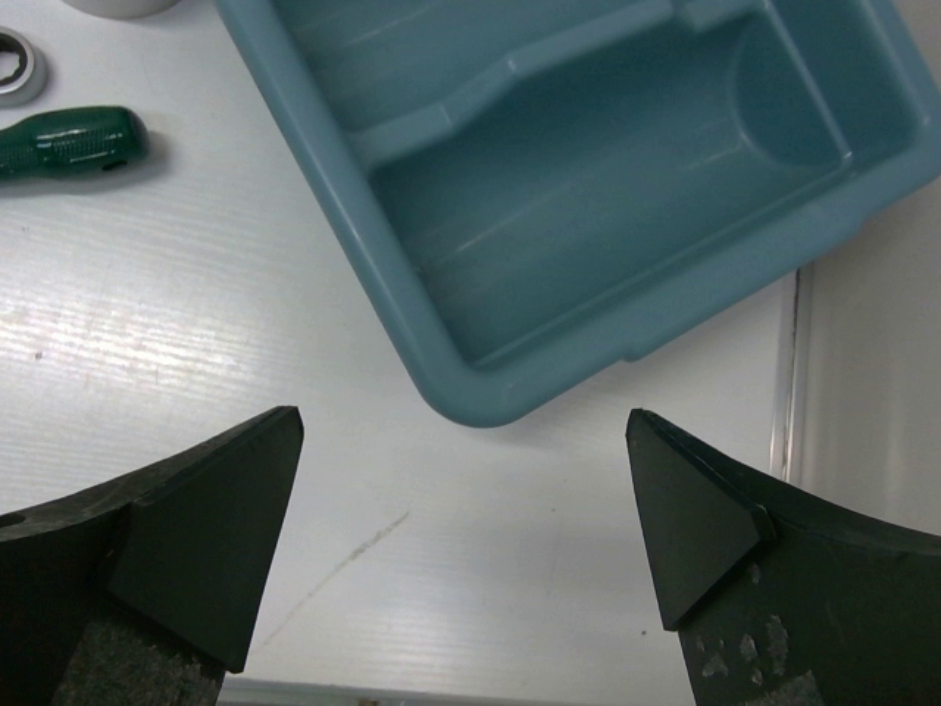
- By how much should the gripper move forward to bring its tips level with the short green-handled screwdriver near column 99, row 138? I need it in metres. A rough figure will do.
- 0.16 m
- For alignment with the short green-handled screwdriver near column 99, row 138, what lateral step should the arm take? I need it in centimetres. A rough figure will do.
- left 17 cm
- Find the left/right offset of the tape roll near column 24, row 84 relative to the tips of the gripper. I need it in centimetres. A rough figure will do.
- left 22 cm
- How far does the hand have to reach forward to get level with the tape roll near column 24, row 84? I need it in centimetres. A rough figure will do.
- 19 cm
